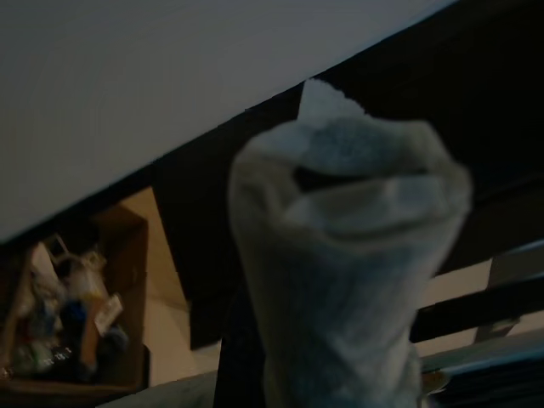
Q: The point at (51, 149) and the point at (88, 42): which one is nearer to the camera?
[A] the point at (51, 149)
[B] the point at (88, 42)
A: [B] the point at (88, 42)
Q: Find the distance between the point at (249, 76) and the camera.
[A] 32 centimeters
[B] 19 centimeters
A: [A] 32 centimeters
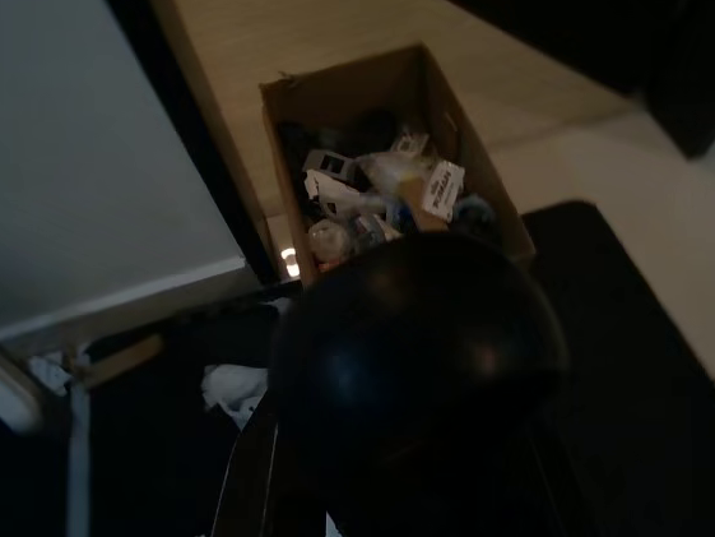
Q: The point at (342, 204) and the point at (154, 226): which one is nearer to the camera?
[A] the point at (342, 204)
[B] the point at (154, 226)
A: [B] the point at (154, 226)
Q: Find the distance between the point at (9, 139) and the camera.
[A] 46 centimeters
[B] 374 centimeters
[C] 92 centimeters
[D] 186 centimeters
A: [A] 46 centimeters
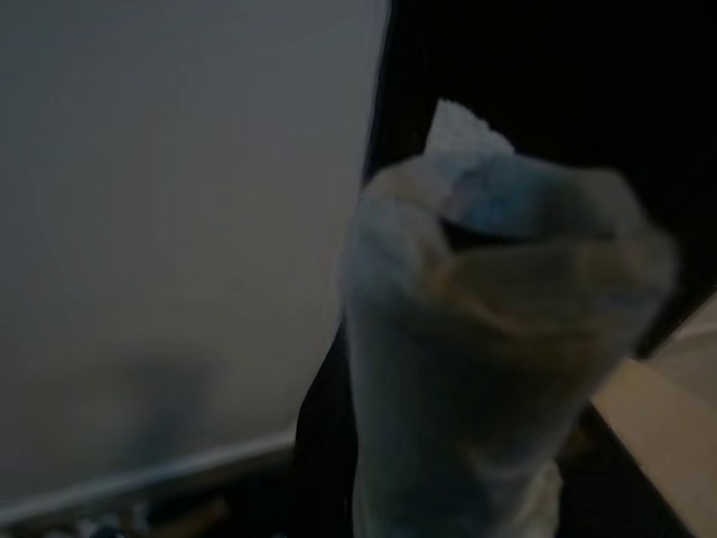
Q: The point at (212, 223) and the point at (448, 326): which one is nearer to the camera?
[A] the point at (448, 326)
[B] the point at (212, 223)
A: [A] the point at (448, 326)
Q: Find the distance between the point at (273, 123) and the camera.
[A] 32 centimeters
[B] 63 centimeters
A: [A] 32 centimeters
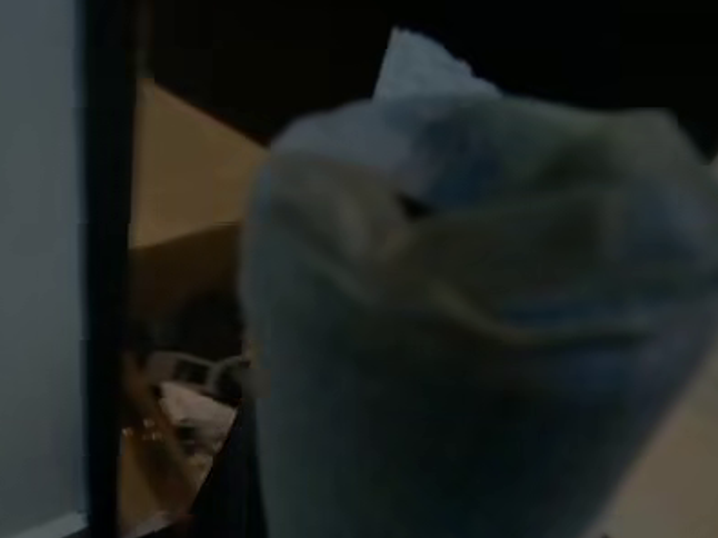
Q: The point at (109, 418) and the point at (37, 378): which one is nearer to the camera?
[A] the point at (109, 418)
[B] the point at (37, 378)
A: [B] the point at (37, 378)
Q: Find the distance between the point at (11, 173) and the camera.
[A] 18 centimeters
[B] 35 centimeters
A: [B] 35 centimeters
